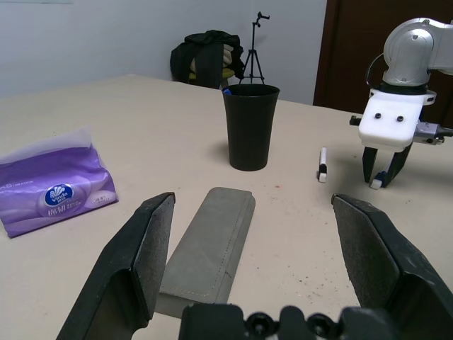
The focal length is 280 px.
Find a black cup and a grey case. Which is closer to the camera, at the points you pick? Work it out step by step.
Black cup: pixel (250, 103), depth: about 35.9 cm
Grey case: pixel (202, 265), depth: about 22.9 cm
Depths: 22.9 < 35.9
Closer to the camera: grey case
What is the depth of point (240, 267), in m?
0.259
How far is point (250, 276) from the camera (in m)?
0.249
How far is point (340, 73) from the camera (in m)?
1.988
